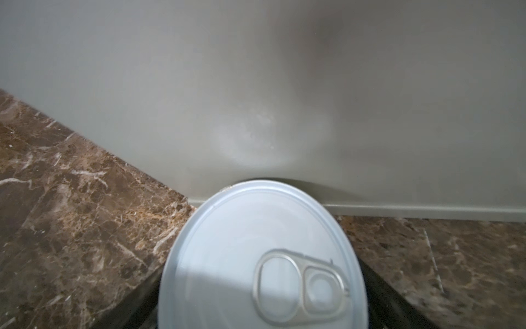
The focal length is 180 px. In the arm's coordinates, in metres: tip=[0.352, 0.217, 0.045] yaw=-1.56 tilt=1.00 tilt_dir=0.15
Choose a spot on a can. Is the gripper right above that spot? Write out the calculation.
Can: at (262, 266)
Spot straight below the gripper: (260, 267)
Gap right in the image ≈ 0.007 m
Gap up in the image ≈ 0.000 m
Image right, in the arm's axes = (cos(yaw), sin(yaw)) = (cos(-1.56), sin(-1.56)) = (0.011, -1.000)
Image up, in the arm's axes = (-sin(yaw), cos(yaw)) = (1.000, 0.011)
Move = gap right * image right + gap up * image up = 0.007 * (0.011, -1.000) + 0.000 * (1.000, 0.011) = (0.000, -0.007) m
Goal = tip + move = (0.352, 0.217) + (0.000, -0.007) = (0.352, 0.210) m
Distance to move = sqrt(0.000^2 + (-0.007)^2) = 0.007 m
Lined up (within 0.02 m)? 0.007 < 0.02, so yes
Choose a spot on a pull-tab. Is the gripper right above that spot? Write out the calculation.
Pull-tab: at (300, 291)
Spot straight below the gripper: (260, 267)
Gap right in the image ≈ 0.021 m
Gap up in the image ≈ -0.007 m
Image right, in the arm's axes = (cos(yaw), sin(yaw)) = (cos(-1.56), sin(-1.56)) = (0.011, -1.000)
Image up, in the arm's axes = (-sin(yaw), cos(yaw)) = (1.000, 0.011)
Move = gap right * image right + gap up * image up = 0.021 * (0.011, -1.000) + (-0.007) * (1.000, 0.011) = (-0.007, -0.021) m
Goal = tip + move = (0.352, 0.217) + (-0.007, -0.021) = (0.345, 0.196) m
Distance to move = sqrt((-0.007)^2 + (-0.021)^2) = 0.022 m
Lined up (within 0.02 m)? 0.022 >= 0.02, so no
